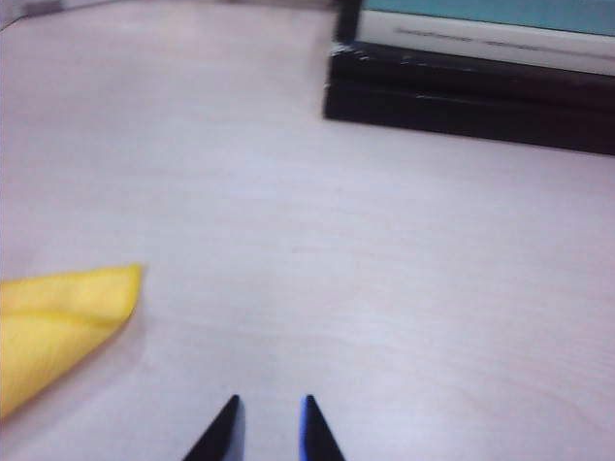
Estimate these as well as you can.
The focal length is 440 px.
- Is the gap between the camera and the rag seen at column 55, row 318 smaller than 280 mm?
A: No B: Yes
- B
- Could you estimate how far point column 554, row 433 is from the camera?
A: 687 mm B: 188 mm C: 360 mm D: 1312 mm
- B
- Is the distance from the camera to point column 426, row 82 smaller than the distance from the camera to point column 64, row 398?
A: Yes B: No
- B
- Between point column 181, row 295 and the rag seen at column 55, row 318, what's the distance?
A: 90 mm B: 57 mm C: 23 mm D: 36 mm
- B
- In this picture, how far from the camera is point column 181, row 295?
A: 227 mm B: 403 mm C: 128 mm
- A
